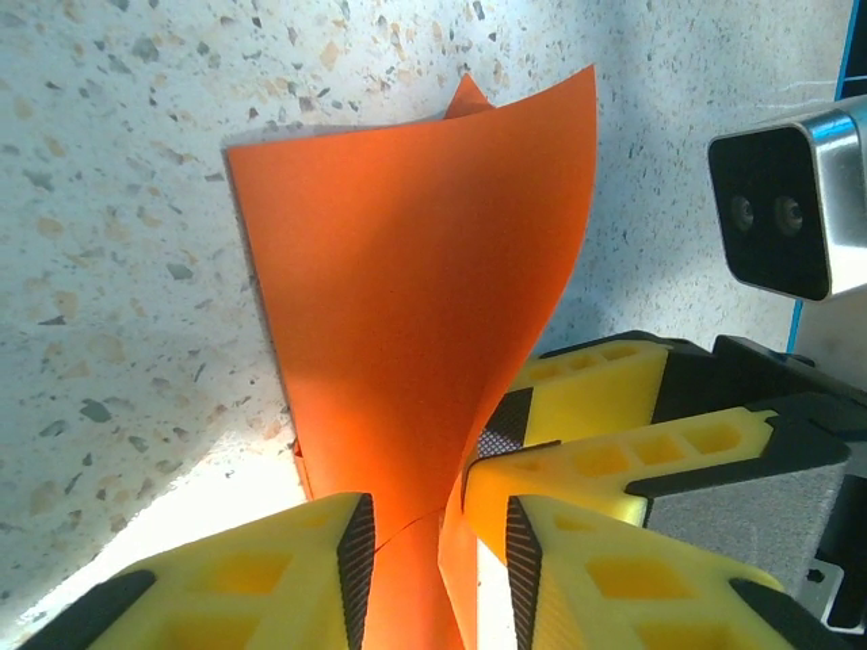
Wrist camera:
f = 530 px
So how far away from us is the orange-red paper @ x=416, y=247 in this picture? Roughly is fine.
Around 127mm
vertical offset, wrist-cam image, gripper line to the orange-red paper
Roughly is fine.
Up by 32mm
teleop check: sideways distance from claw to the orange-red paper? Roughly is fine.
Left by 6mm
